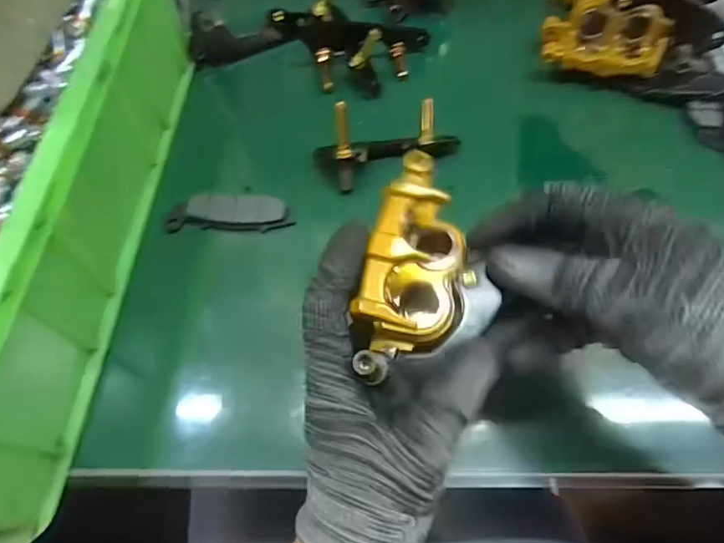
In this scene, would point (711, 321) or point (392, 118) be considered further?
point (392, 118)

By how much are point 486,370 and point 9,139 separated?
28.4 cm

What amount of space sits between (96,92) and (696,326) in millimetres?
320

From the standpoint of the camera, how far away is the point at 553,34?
41.2cm

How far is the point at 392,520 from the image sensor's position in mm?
199

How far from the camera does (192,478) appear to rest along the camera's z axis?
12.19 inches

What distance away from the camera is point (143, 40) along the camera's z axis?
0.342 meters

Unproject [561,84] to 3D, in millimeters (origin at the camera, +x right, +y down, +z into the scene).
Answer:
(169, -159, 418)

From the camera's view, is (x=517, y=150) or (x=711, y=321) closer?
(x=711, y=321)

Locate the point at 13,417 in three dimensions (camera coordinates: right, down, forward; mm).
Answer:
(-201, 84, 277)

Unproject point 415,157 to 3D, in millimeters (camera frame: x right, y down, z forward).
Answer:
(26, -55, 236)

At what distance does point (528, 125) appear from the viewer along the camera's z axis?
400 millimetres

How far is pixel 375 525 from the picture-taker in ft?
0.660

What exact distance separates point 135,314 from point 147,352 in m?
0.033

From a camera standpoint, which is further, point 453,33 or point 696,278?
point 453,33

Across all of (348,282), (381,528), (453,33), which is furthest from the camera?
(453,33)

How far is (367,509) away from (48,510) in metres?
0.193

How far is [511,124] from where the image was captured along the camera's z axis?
39.9 cm

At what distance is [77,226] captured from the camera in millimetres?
276

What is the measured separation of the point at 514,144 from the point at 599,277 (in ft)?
0.719

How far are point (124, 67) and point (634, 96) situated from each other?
0.387m

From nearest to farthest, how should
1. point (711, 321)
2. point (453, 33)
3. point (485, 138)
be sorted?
point (711, 321)
point (485, 138)
point (453, 33)

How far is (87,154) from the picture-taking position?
277 millimetres
